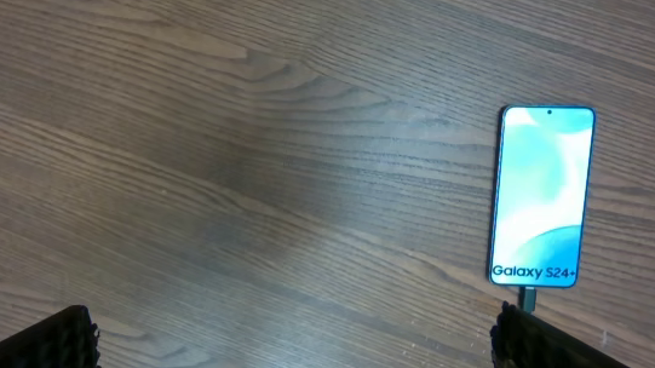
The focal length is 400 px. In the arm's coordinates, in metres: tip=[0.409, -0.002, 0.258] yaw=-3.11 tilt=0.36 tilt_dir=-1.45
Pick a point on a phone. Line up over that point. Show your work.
Phone: at (547, 131)
Spot straight below the gripper: (293, 200)
Offset right in the picture: about 0.214 m
Offset up in the picture: about 0.063 m
Picture right, in the arm's axes = (cos(yaw), sin(yaw)) = (cos(-3.11), sin(-3.11)) = (-1.000, -0.032)
Picture up, in the arm's axes = (-sin(yaw), cos(yaw)) = (0.032, -1.000)
Move = offset right * picture right + offset up * picture up = 0.214 * (-1.000, -0.032) + 0.063 * (0.032, -1.000) = (-0.212, -0.070) m
Target = tip + move = (0.409, -0.002) + (-0.212, -0.070) = (0.197, -0.072) m
Length of the move = sqrt((-0.212)^2 + (-0.070)^2) = 0.223 m
Lined up to begin with (within 0.02 m)? 0.223 >= 0.02, so no
